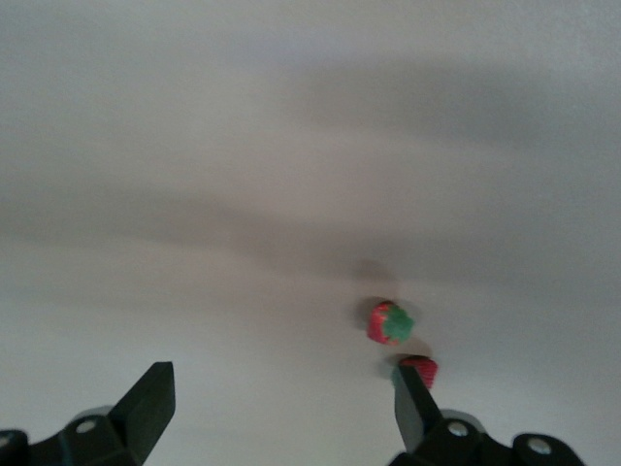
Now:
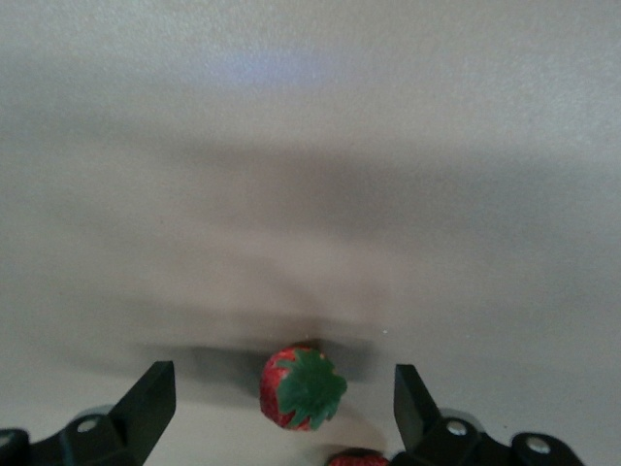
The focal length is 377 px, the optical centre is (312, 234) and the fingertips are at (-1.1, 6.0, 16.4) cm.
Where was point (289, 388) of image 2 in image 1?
[388, 325]
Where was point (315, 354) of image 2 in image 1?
[397, 307]
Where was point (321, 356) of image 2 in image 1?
[401, 309]
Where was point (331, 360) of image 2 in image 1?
[404, 310]
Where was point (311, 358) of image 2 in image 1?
[397, 310]
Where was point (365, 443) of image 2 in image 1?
[420, 352]
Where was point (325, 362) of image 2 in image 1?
[402, 311]
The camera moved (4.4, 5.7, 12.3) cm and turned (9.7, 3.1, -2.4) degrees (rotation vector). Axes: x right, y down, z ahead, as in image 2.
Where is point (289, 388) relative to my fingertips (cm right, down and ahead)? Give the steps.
Same point in image 1: (388, 325)
Lens distortion: small
Corrected for the turn = (388, 325) rotated by (-9.7, -3.1, 2.4) degrees = (365, 398)
Shift in x = 365 - 289 = 76 px
Pixels from centre = 365 - 312 = 53 px
Depth = (focal length * move right - pixels from centre * move ahead) / shift = (377 * 4.4 - 53 * 12.3) / 76 = (1658.8 - 651.9) / 76 = 1006.9 / 76 = 13.2 cm
Right of the camera = (x - centre x) * depth / focal length = (289 - 312) * 13.2 / 377 = -0.8 cm
Down from the camera = (y - centre y) * depth / focal length = (388 - 234) * 13.2 / 377 = 5.4 cm
Offset = (right, down, depth) - fingertips = (-0.8, 5.4, 13.2) - (-1.1, 6.0, 16.4) = (0.3, -0.6, -3.2) cm
Between the fingers? maybe
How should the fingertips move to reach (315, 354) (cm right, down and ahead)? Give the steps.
Same point in image 1: (397, 307)
Lens distortion: small
Corrected for the turn = (397, 307) rotated by (-9.7, -3.1, 2.4) degrees = (375, 378)
Shift in x = 375 - 315 = 60 px
Pixels from centre = 375 - 312 = 63 px
Depth = (focal length * move right - pixels from centre * move ahead) / shift = (377 * 4.4 - 63 * 12.3) / 60 = (1658.8 - 774.9) / 60 = 883.9 / 60 = 14.7 cm
Right of the camera = (x - centre x) * depth / focal length = (315 - 312) * 14.7 / 377 = 0.1 cm
Down from the camera = (y - centre y) * depth / focal length = (354 - 234) * 14.7 / 377 = 4.7 cm
Offset = (right, down, depth) - fingertips = (0.1, 4.7, 14.7) - (-1.1, 6.0, 16.4) = (1.2, -1.3, -1.7) cm
Between the fingers? maybe
